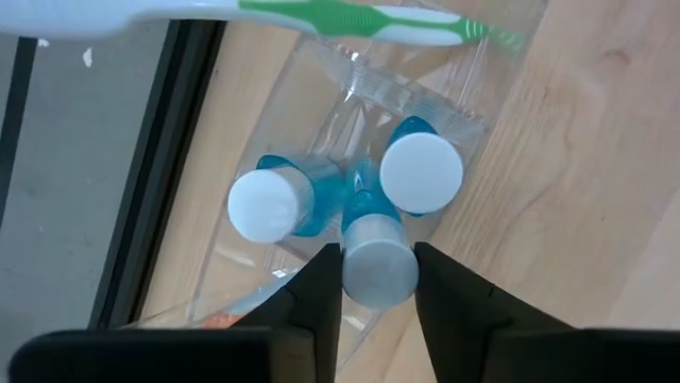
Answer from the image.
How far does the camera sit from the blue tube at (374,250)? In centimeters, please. 9 cm
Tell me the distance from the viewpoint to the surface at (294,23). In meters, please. 0.09 m
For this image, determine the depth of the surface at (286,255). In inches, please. 8 in
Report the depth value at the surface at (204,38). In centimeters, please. 18 cm
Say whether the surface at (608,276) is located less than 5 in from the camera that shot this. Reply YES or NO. NO
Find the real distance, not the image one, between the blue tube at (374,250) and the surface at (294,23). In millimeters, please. 63 mm
